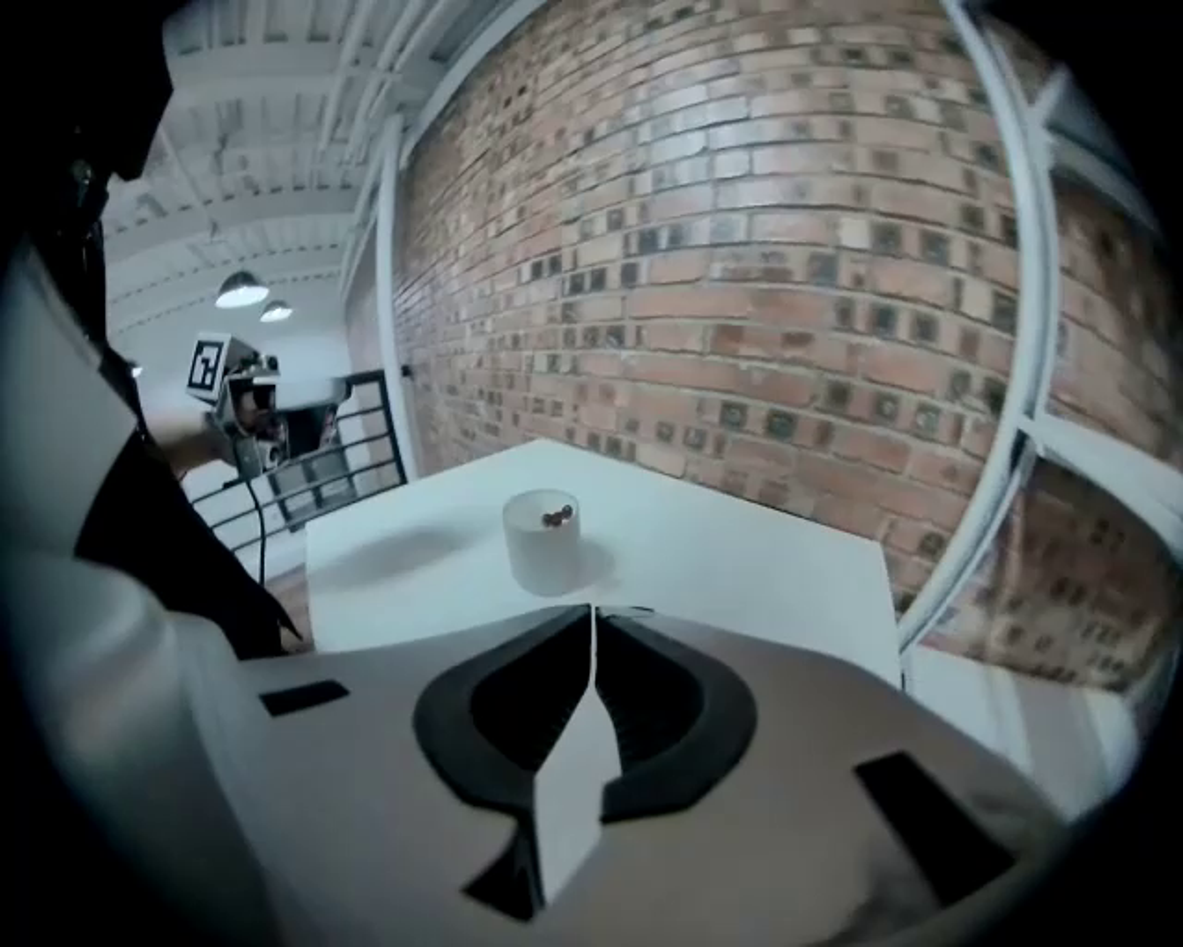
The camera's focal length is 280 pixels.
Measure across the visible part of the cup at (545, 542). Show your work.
True span ≈ 7.5 cm
Edge pixels: (507, 547), (579, 539)
Apparent span = √((579 - 507)² + (547 - 539)²) = 72 px
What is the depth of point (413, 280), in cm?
124.4
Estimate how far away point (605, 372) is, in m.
0.607
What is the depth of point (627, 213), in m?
0.440
